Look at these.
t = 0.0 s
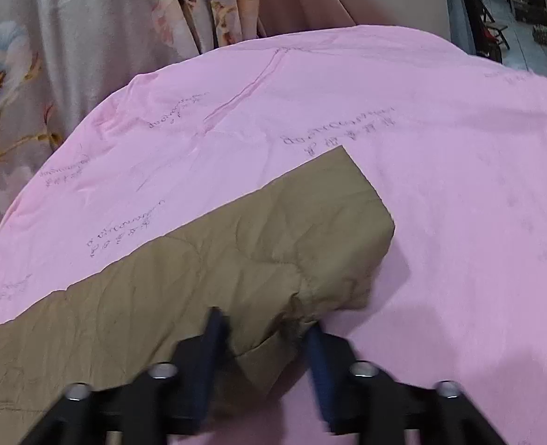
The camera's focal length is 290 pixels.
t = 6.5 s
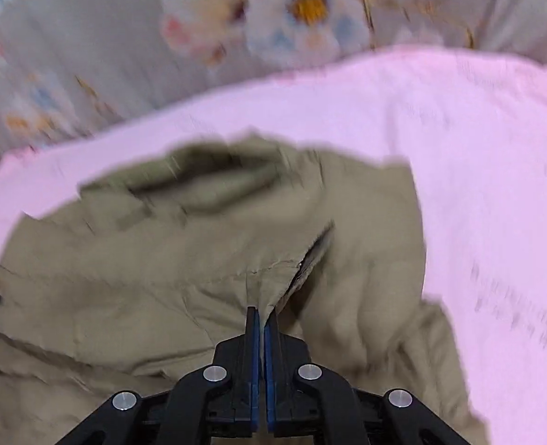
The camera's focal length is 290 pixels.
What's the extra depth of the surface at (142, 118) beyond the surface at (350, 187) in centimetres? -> around 31.5 cm
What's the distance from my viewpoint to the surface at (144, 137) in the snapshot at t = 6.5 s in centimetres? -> around 47.3 cm
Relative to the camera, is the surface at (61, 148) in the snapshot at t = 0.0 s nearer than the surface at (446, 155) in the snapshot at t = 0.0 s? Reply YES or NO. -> NO
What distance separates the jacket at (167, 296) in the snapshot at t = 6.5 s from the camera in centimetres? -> around 19.6 cm
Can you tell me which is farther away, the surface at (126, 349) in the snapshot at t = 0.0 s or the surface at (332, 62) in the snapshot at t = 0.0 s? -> the surface at (332, 62) in the snapshot at t = 0.0 s
